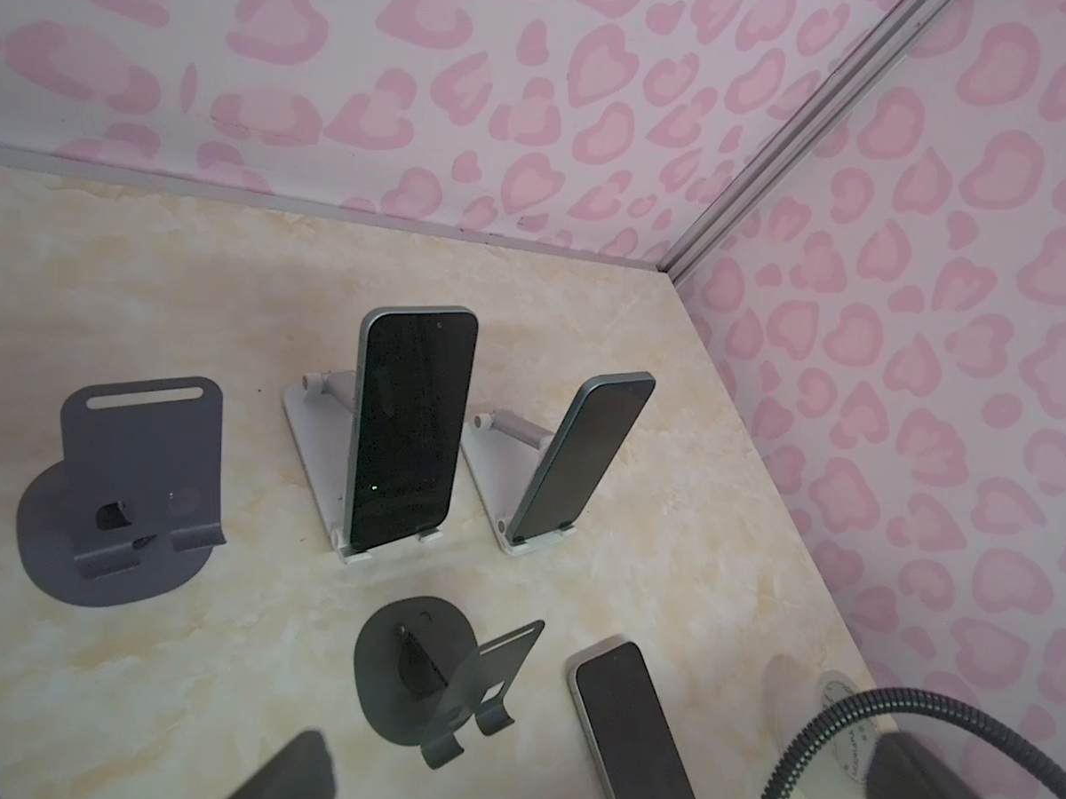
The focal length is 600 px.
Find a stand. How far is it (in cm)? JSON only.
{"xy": [120, 527], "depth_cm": 27.5}
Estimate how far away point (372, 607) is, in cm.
37.9
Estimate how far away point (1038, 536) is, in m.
0.610
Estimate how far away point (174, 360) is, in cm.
37.6
